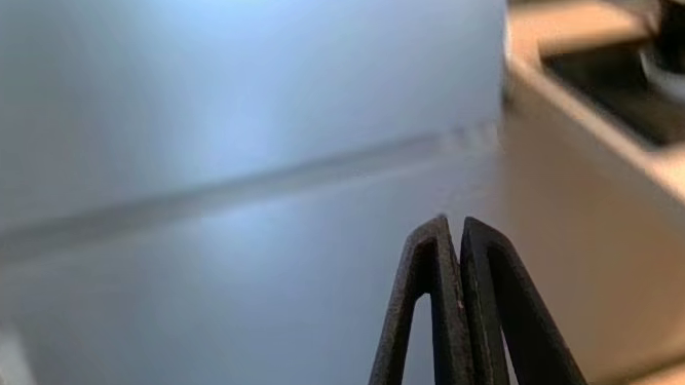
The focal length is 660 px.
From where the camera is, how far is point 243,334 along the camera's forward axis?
0.820 metres

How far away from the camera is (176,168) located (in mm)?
688

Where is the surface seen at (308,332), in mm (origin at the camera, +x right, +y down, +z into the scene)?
(-44, 182, 853)

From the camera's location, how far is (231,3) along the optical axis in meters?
0.623

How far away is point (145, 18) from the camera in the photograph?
1.990 ft

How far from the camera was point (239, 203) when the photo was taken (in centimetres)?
72.9

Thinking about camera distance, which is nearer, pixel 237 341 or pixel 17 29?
pixel 17 29

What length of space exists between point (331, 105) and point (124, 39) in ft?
0.675

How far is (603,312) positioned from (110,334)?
859mm

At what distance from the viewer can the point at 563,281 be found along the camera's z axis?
1.087m

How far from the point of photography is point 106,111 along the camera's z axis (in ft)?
2.082

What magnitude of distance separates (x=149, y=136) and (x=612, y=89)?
0.490 meters

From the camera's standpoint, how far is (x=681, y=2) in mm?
683

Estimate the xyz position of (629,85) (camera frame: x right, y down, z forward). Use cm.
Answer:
(31.7, -11.8, 72.4)

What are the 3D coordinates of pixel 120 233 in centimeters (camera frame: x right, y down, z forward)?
(-22.8, 4.4, 70.2)

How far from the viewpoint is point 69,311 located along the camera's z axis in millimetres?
726

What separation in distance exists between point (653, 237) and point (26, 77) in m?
0.974

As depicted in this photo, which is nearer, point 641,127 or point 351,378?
point 641,127

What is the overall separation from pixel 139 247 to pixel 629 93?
551 mm

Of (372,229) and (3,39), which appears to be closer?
(3,39)

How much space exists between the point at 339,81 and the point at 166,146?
18.3 cm
